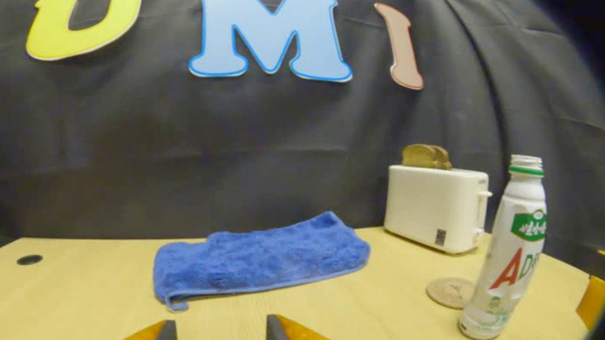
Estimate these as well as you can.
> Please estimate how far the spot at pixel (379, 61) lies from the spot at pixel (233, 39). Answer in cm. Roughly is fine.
36 centimeters
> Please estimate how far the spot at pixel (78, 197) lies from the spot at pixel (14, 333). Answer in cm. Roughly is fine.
39 centimeters
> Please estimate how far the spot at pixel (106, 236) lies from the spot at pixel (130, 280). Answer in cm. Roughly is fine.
23 centimeters
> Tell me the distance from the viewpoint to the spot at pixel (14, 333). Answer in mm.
113 millimeters
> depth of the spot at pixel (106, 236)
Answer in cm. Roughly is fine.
47 centimeters
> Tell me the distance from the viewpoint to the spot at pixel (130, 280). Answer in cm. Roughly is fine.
31 centimeters
